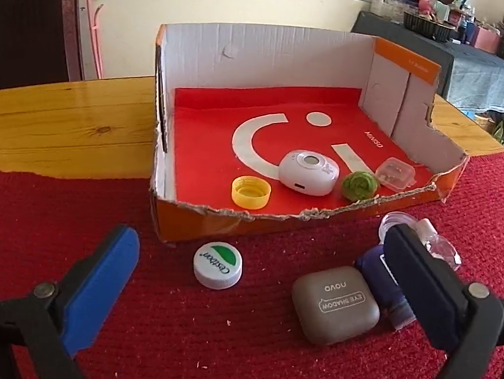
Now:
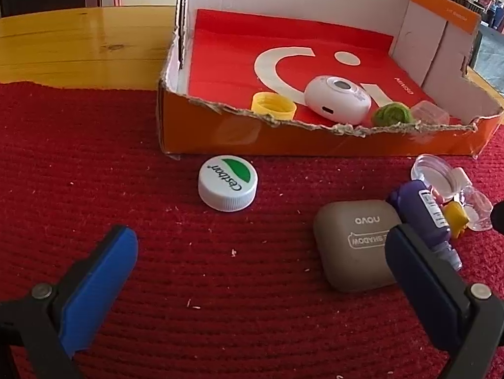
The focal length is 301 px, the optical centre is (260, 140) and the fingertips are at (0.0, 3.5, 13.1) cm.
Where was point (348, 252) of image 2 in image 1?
[320, 315]
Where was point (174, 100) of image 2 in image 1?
[165, 206]
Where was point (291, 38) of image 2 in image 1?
[264, 105]
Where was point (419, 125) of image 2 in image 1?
[377, 199]
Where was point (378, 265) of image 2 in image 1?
[346, 323]
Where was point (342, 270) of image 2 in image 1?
[317, 330]
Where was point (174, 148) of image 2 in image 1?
[169, 239]
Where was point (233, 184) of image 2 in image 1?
[222, 268]
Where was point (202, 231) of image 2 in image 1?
[202, 307]
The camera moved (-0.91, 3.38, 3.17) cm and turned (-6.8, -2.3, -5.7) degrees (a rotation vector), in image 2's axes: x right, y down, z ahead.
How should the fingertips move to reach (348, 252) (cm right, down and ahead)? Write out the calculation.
Same point in image 1: (320, 315)
Lens distortion: large, but it mostly cancels out here
Corrected for the turn = (320, 315) rotated by (6.8, 2.3, 5.7) degrees = (314, 276)
Parallax in x = 314 - 348 = -34 px
Pixels from centre = 314 - 260 = 54 px
Depth = (focal length * move right - pixels from centre * move ahead) / parallax = (301 * (-0.91) - 54 * 3.17) / (-34) = (-273.91 - 171.18) / (-34) = -445.09 / (-34) = 13.1 cm
Right of the camera ~ 4.1 cm
Down from the camera ~ 5.2 cm
Offset = (right, down, depth) - fingertips = (4.1, 5.2, 13.1) - (0.0, 3.5, 13.1) = (4.1, 1.7, 0.0) cm
Would the fingertips close on that exact spot? maybe
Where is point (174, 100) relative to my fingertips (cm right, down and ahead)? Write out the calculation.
Same point in image 1: (165, 206)
Lens distortion: too large to triangulate
Depth ~ 14.9 cm
Right of the camera ~ -4.4 cm
Down from the camera ~ -2.1 cm
Offset = (right, down, depth) - fingertips = (-4.4, -2.1, 14.9) - (0.0, 3.5, 13.1) = (-4.4, -5.6, 1.8) cm
Would the fingertips close on that exact spot? no
